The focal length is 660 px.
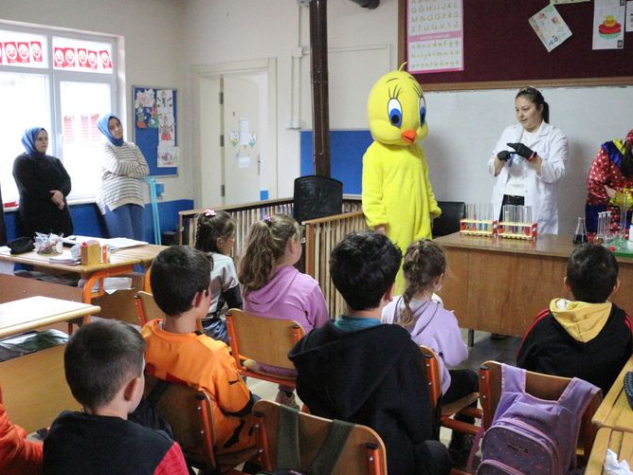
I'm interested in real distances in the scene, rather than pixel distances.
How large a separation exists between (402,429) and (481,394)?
0.36m

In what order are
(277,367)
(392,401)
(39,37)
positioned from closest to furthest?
(392,401), (277,367), (39,37)

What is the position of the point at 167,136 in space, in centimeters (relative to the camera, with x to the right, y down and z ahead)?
(-157, -107, 690)

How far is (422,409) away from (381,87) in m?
3.31

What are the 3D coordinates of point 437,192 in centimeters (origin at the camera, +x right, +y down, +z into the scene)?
(101, -37, 548)

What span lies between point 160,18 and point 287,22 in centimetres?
146

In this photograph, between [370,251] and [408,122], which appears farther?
[408,122]

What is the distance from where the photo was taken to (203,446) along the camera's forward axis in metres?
1.67

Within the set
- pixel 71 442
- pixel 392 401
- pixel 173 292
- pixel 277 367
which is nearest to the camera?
pixel 71 442

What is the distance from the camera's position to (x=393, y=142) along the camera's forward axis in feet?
14.6

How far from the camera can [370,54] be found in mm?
5680

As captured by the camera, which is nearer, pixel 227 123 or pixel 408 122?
pixel 408 122

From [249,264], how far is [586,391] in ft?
4.40

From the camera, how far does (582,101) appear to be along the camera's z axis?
4759mm

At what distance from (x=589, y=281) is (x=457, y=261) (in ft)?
5.20

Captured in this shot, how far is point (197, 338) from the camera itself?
178 cm

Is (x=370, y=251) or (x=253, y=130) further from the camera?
(x=253, y=130)

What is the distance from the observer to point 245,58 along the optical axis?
6536 millimetres

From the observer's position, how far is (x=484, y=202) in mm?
5266

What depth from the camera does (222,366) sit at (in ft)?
5.73

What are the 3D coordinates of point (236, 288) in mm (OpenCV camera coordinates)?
(-347, 221, 2841)

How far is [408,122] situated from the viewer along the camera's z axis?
14.5 feet

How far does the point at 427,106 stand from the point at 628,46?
1.54 m
